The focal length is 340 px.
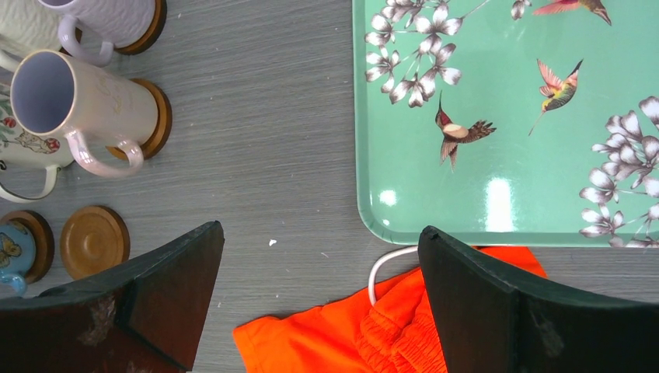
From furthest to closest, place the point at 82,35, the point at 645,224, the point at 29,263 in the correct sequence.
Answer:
the point at 29,263 → the point at 82,35 → the point at 645,224

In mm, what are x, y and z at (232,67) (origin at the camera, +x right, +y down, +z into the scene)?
(-115, -154, 417)

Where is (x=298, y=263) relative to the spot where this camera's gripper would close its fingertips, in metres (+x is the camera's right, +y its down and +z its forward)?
(-0.028, 0.066, 0.241)

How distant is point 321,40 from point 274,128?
11.5 centimetres

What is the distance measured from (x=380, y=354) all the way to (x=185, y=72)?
1.326 feet

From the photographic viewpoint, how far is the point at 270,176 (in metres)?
0.40

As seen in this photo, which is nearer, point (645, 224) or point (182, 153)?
point (645, 224)

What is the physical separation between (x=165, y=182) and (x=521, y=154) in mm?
417

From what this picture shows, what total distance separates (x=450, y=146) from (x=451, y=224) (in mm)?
81

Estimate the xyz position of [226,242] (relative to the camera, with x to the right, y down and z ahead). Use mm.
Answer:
(-122, 64, 414)

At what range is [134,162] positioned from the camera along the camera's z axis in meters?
0.41

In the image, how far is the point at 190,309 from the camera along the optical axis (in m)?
0.11

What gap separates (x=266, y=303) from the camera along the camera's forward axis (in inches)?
15.72

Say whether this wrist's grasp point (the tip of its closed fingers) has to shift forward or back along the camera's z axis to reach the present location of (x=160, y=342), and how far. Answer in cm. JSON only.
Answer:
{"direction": "back", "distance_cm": 5.6}

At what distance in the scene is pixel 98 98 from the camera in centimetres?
34.3

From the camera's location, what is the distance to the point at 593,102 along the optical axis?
31.7cm

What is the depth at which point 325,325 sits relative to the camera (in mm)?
371

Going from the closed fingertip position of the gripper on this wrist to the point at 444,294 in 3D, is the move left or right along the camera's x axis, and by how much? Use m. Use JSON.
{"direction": "right", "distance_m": 0.045}

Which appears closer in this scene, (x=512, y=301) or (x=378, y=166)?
(x=512, y=301)

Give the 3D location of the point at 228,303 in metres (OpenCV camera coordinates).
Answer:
(-0.118, 0.139, 0.411)

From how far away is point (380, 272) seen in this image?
365 millimetres

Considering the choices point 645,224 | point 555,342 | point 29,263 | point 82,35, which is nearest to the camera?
point 555,342

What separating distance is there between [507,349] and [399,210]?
28.5 cm

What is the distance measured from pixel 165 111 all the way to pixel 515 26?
0.41 metres

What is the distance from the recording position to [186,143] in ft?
1.42

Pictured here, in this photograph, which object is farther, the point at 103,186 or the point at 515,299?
the point at 103,186

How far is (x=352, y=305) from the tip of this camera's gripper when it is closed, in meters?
0.24
